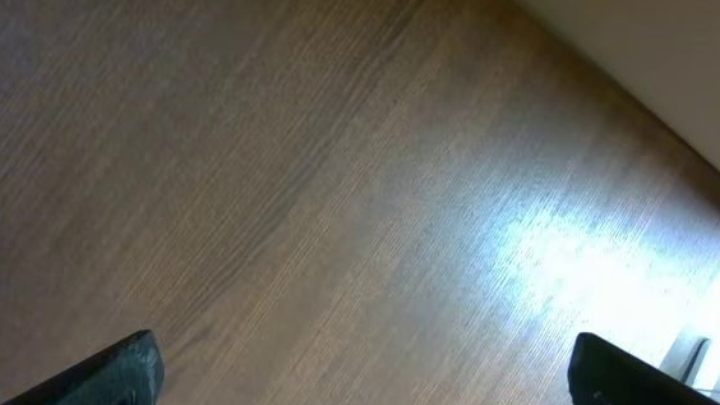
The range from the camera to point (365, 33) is 34.1 centimeters.
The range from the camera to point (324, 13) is 33.5 centimeters.
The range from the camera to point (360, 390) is 35.3 centimeters.
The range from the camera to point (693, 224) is 39.4 centimeters.
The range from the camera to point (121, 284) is 32.2 centimeters.
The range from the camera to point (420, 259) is 35.6 centimeters.
